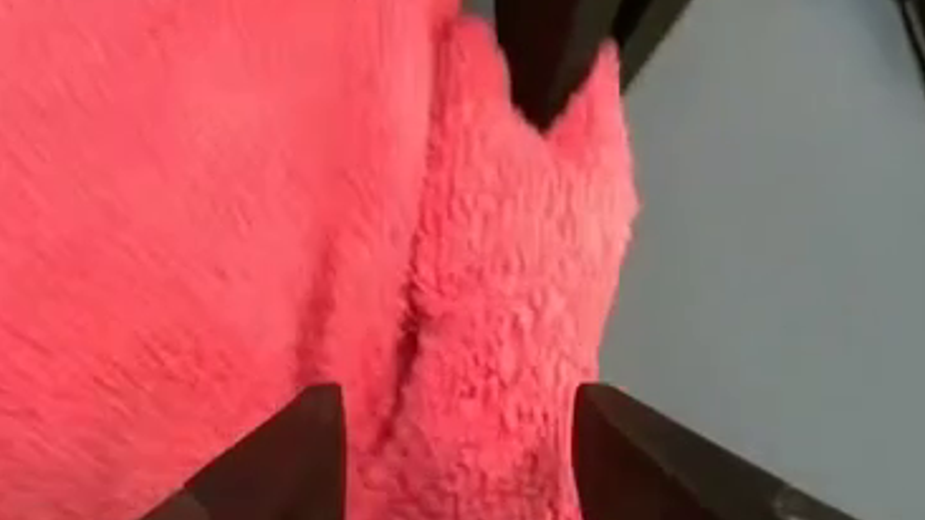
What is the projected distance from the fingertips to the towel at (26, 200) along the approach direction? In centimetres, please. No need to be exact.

2 centimetres

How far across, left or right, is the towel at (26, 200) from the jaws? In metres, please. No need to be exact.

0.06 metres left

